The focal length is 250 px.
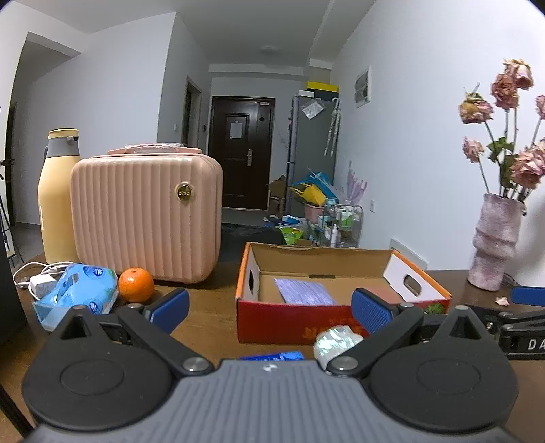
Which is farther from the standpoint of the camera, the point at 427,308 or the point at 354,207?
the point at 354,207

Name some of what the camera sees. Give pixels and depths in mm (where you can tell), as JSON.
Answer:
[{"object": "pink ribbed case", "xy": [146, 214], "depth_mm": 402}, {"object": "blue wipes pack", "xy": [78, 293], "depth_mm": 272}, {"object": "blue packet", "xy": [272, 356]}, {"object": "yellow bottle", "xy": [56, 197], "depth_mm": 394}, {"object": "white charger cable", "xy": [37, 276]}, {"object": "folded purple cloth", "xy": [304, 291], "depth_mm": 393}]

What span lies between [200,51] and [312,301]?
13.589 ft

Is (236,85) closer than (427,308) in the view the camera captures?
No

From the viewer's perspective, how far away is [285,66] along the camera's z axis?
385.8 centimetres

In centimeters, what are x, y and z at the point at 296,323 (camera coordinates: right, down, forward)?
(3.2, 12.2, 30.8)

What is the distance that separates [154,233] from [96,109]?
9.451ft

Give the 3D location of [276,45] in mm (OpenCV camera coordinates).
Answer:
(70, -2653, 3029)

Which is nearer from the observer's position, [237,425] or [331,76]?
[237,425]

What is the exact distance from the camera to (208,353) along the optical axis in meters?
0.291

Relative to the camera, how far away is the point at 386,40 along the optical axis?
1.398 m

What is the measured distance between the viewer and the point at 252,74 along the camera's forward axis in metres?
4.090

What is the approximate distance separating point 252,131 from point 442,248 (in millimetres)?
4137

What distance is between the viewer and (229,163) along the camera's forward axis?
182.23 inches

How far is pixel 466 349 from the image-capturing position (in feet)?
0.173

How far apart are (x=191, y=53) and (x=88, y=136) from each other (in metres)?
1.783

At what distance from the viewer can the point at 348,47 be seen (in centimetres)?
227.2

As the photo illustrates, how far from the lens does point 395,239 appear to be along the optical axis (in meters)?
1.443
